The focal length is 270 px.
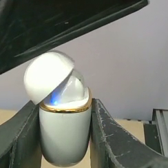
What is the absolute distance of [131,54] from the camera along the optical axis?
0.706m

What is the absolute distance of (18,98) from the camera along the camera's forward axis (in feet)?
2.682

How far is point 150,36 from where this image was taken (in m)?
0.677

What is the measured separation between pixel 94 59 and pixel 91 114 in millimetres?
613

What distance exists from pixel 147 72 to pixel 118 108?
138 millimetres

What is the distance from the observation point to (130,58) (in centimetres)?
71.1

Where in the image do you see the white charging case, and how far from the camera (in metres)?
[63, 131], 0.109 metres

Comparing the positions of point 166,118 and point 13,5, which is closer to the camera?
point 13,5

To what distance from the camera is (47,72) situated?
0.112 metres

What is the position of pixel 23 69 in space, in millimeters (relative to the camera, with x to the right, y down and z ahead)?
(-175, -43, 771)

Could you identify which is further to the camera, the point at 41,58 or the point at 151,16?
the point at 151,16

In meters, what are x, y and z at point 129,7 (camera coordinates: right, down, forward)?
(0.023, -0.038, 0.131)

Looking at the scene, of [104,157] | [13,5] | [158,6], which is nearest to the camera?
[104,157]

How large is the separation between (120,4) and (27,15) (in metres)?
0.048

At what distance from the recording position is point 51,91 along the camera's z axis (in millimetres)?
110

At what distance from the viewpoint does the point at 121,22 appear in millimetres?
673

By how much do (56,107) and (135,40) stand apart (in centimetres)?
60.8

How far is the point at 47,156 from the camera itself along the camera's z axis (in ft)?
0.377
